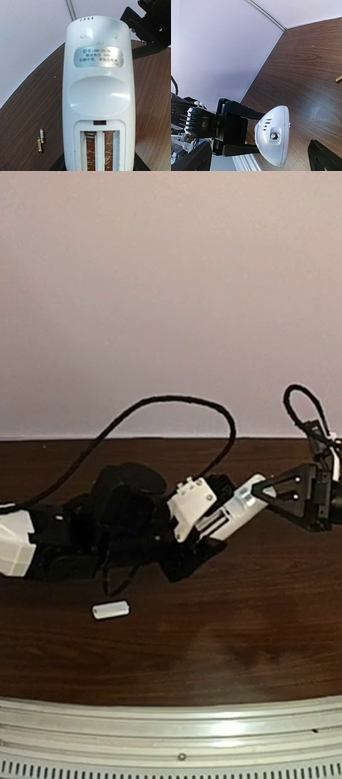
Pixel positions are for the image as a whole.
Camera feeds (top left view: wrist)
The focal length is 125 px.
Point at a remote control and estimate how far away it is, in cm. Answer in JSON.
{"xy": [98, 92], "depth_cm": 6.3}
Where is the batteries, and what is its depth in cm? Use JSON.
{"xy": [40, 140], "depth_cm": 30.0}
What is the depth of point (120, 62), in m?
0.065
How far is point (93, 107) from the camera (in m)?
0.062
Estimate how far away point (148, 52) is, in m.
0.128
